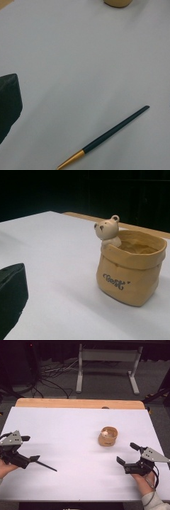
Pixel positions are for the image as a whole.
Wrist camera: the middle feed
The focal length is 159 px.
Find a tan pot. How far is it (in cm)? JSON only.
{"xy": [131, 268], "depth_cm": 17.4}
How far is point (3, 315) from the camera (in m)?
0.065
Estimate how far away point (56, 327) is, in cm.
17.8
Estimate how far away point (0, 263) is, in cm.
30.6
